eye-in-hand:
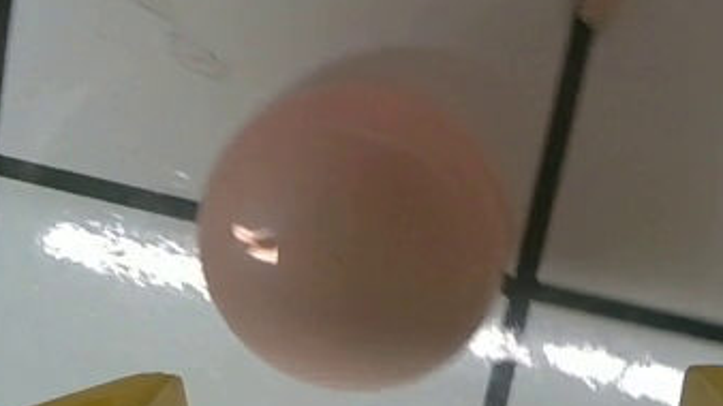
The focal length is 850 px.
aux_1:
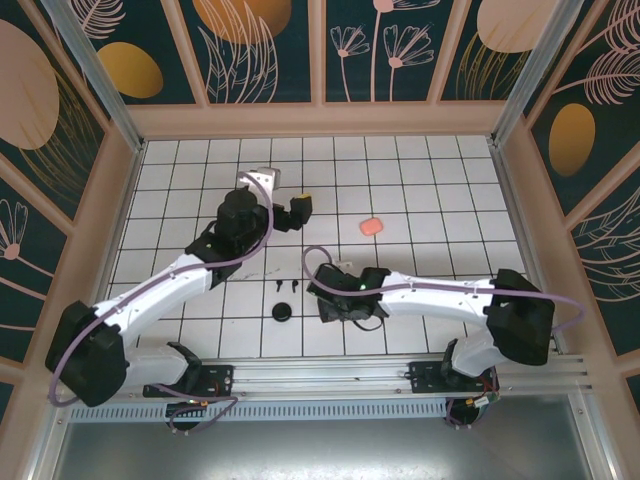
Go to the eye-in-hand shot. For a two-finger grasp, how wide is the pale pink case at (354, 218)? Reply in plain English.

Best guess: 5.1 centimetres.

